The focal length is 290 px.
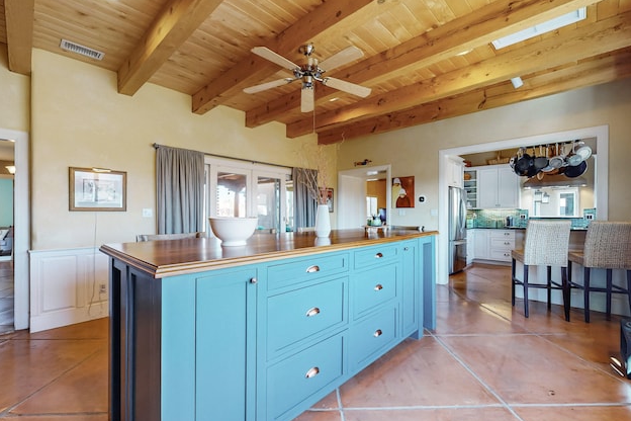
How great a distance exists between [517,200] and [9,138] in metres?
8.27

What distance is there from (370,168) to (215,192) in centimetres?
289

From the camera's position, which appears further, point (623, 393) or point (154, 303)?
point (623, 393)

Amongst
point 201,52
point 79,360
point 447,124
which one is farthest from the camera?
point 447,124

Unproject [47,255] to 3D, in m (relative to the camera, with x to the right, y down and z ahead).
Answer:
(-2.68, 0.45, 2.94)

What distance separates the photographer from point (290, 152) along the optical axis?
5349 millimetres

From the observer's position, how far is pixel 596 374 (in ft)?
6.70

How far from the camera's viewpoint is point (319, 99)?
3.59 metres

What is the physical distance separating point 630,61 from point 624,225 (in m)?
1.71

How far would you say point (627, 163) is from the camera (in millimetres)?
3257

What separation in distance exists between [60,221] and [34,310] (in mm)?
890

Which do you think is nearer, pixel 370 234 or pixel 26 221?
pixel 370 234

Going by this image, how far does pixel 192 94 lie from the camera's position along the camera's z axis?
3.96 metres

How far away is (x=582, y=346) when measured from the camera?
249cm

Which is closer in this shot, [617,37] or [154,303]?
[154,303]

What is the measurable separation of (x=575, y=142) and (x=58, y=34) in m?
6.18

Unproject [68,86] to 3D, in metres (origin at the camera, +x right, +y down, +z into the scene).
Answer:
(-2.58, -1.29, 3.09)

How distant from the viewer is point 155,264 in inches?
40.2

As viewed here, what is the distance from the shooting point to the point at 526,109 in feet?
12.9

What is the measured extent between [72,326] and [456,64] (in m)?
4.87

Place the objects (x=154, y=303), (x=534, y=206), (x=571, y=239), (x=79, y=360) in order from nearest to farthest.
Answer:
(x=154, y=303) → (x=79, y=360) → (x=571, y=239) → (x=534, y=206)

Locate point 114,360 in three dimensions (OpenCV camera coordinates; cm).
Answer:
(-100, 75, 146)

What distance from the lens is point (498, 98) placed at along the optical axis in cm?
383
